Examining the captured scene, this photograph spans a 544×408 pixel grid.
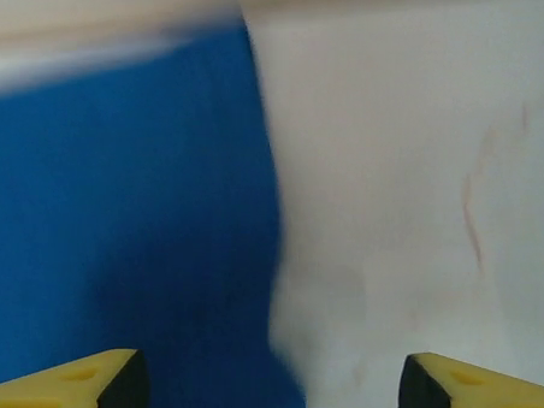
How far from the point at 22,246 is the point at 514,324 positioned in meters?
0.141

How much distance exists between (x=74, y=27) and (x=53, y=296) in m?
0.084

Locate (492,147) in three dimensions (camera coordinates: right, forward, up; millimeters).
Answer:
(63, 136, 16)

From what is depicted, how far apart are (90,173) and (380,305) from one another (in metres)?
0.093

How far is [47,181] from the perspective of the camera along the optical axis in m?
0.144

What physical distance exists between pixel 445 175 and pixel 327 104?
0.040 meters

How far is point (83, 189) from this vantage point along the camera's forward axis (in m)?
0.142

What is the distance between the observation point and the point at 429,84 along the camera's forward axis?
0.141 meters

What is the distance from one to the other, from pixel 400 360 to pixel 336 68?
0.283 feet

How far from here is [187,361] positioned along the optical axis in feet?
0.428

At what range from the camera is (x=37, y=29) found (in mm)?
149

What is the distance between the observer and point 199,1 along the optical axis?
14.3 cm

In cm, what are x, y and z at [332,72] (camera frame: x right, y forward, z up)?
(1.8, 14.4, 4.0)

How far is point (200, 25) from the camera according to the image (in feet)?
0.494

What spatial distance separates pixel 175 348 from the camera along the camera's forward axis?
0.431 feet

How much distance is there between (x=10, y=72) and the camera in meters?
0.153

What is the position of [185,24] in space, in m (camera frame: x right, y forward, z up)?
(-0.027, 0.150, 0.057)
